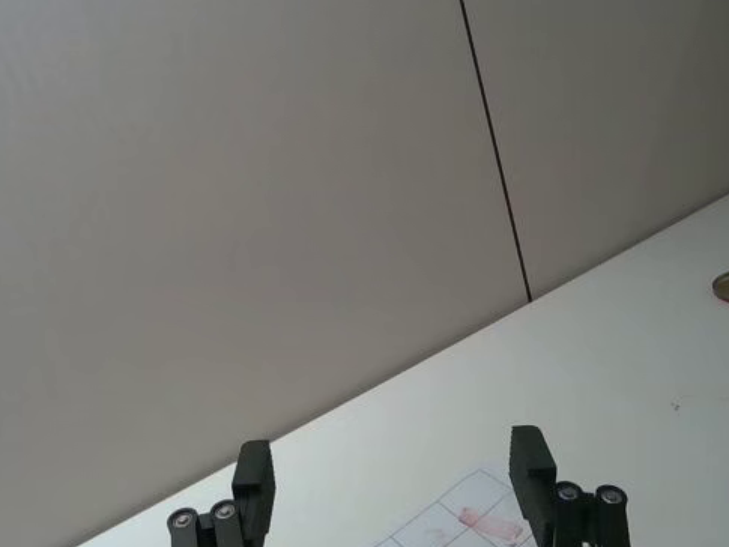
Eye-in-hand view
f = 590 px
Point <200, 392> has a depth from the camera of 441 mm.
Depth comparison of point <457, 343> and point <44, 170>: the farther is point <457, 343>.
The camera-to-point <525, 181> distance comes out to 564 mm.
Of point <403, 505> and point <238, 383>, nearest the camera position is point <403, 505>.
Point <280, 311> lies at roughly 464 mm from the camera.
